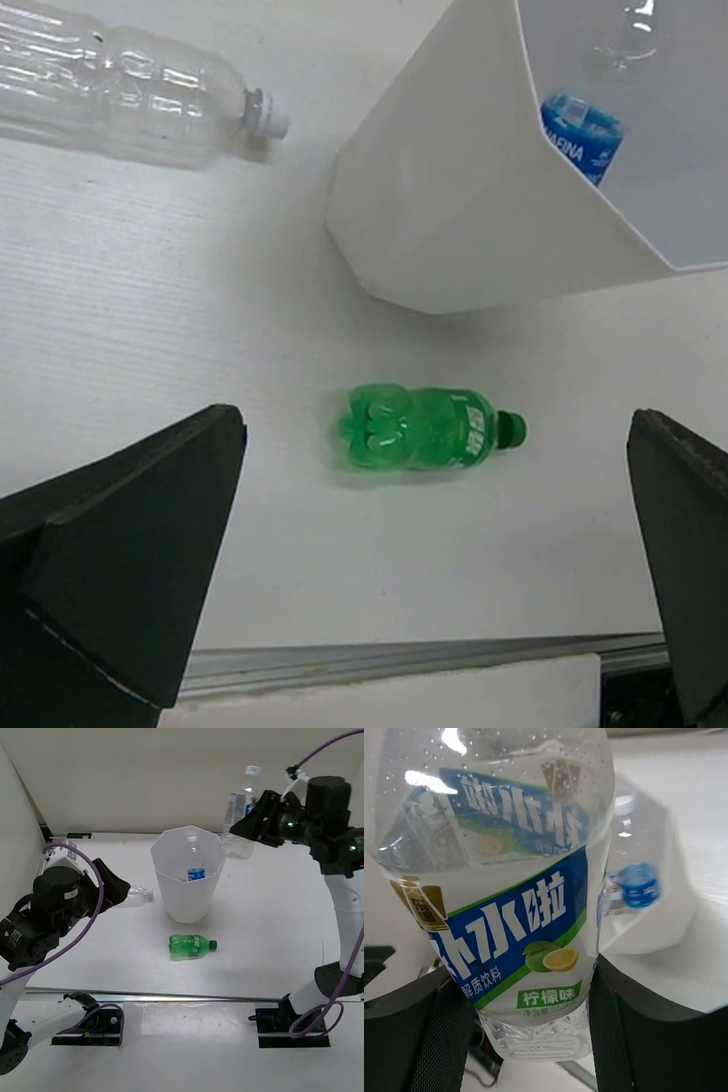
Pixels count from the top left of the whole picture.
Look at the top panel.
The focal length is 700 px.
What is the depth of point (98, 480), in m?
0.100
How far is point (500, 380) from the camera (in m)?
0.605
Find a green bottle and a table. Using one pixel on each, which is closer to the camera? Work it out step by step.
Green bottle: pixel (426, 429), depth: about 49.3 cm
Table: pixel (436, 605), depth: about 54.6 cm
Depths: 49.3 < 54.6
Closer: green bottle
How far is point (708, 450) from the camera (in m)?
0.116
